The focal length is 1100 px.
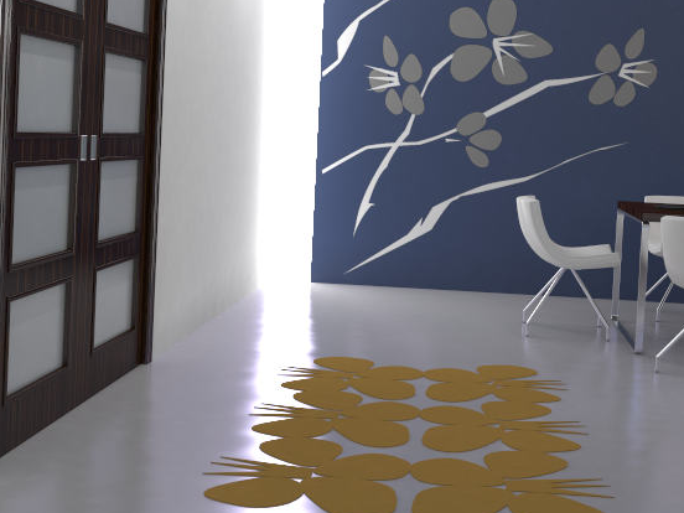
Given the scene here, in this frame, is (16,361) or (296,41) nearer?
(16,361)

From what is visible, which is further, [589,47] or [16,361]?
[589,47]

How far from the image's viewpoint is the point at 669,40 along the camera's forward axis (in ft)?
25.5

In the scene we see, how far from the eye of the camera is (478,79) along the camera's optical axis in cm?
797

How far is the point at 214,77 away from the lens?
6249 millimetres

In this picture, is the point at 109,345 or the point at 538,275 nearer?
the point at 109,345

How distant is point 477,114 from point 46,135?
4.54m

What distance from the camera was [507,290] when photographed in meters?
8.11

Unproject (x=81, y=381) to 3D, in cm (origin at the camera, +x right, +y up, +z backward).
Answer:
(-103, -49, -456)

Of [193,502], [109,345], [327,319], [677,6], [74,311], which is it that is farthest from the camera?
[677,6]

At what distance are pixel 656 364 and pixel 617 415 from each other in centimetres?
99

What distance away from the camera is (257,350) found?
18.9ft

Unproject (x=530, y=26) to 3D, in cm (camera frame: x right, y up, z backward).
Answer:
(138, 168, -788)

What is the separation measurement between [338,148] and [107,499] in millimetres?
4981

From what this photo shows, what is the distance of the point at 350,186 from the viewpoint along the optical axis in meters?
8.18

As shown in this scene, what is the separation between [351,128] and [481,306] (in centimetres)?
170

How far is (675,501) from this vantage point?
3573mm

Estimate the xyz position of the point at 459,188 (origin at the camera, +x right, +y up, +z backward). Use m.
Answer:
(0.87, 0.50, -8.08)

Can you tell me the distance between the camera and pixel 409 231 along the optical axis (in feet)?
26.8

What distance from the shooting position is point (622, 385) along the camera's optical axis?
521 cm

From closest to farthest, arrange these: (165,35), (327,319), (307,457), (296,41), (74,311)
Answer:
(307,457)
(74,311)
(165,35)
(327,319)
(296,41)

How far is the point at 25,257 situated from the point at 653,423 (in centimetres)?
256

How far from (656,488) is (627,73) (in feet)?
15.6
